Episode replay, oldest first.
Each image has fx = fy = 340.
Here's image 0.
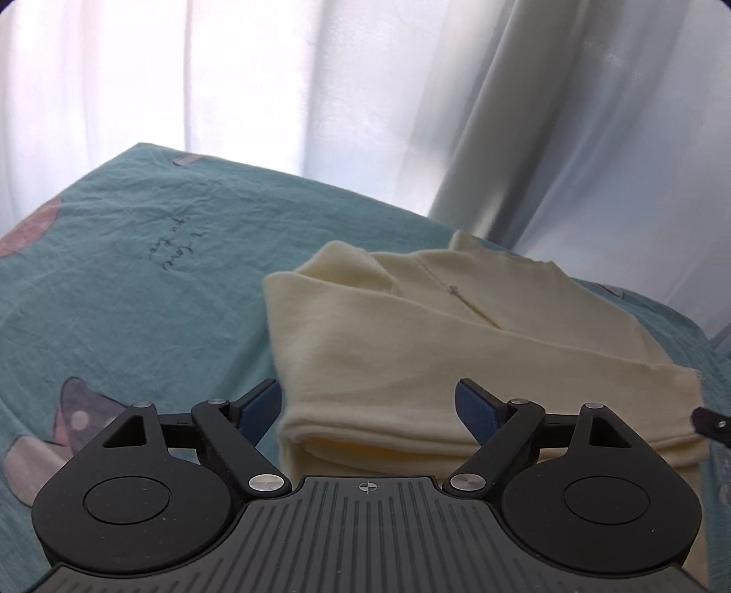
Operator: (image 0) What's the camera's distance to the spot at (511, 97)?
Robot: 29.6 cm
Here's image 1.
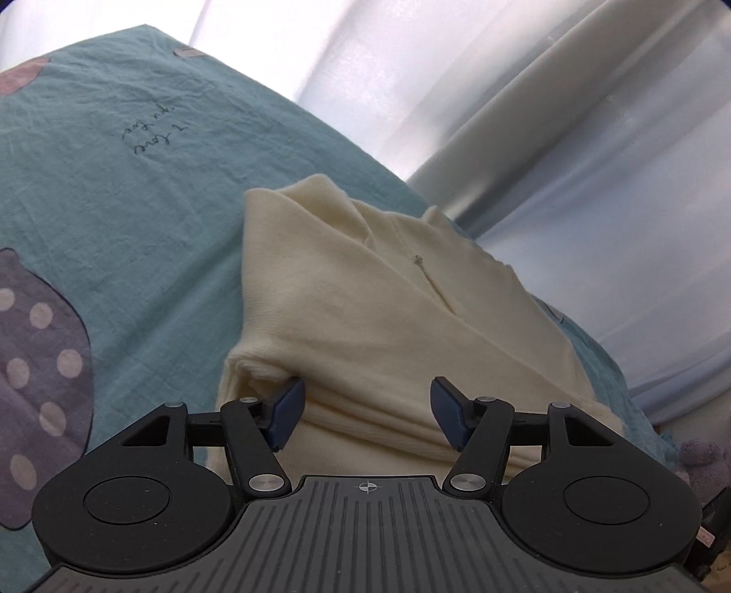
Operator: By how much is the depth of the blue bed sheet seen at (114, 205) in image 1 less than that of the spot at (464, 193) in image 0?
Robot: 22.5 cm
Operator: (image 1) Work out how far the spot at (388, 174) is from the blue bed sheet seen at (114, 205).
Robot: 27.6 cm
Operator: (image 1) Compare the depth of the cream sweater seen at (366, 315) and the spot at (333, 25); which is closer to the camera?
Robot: the cream sweater seen at (366, 315)
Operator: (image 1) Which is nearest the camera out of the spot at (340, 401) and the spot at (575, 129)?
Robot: the spot at (340, 401)
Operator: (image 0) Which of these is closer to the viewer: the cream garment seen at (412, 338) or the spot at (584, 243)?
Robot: the cream garment seen at (412, 338)
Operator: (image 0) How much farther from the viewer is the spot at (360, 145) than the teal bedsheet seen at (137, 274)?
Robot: 15.2 cm
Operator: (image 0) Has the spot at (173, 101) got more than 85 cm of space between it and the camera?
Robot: no
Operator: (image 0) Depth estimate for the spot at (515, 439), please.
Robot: 7.5 cm
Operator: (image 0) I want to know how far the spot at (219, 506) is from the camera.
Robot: 5.0 cm
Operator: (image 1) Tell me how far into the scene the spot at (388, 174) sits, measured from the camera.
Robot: 35.8 cm
